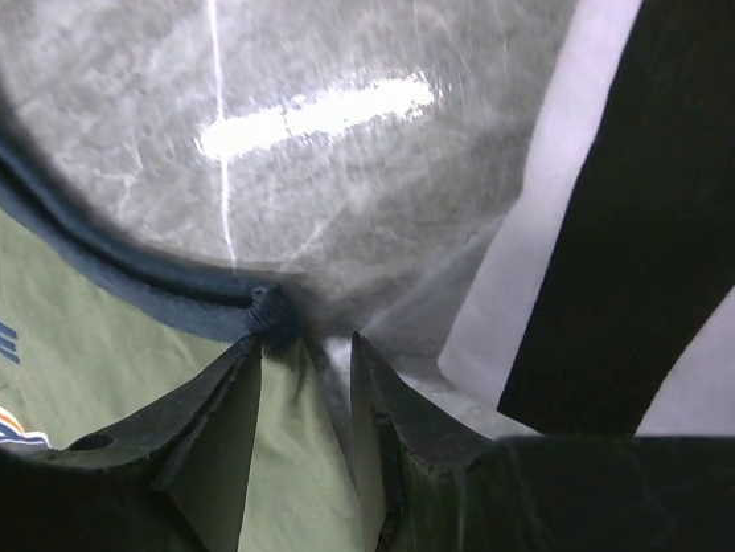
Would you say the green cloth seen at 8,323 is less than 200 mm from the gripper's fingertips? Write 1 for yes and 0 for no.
1
